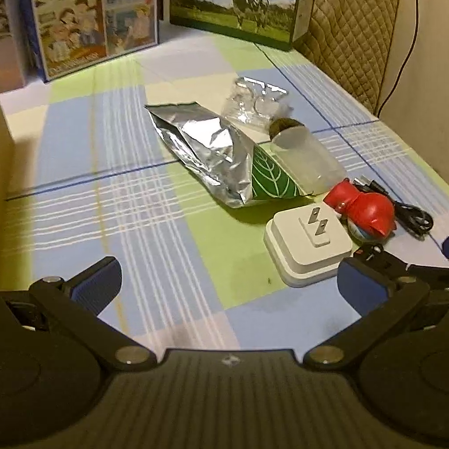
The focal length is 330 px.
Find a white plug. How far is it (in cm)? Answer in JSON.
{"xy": [306, 240], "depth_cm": 25.6}
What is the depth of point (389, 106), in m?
0.978
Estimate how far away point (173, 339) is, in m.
0.219
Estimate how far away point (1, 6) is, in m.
0.345
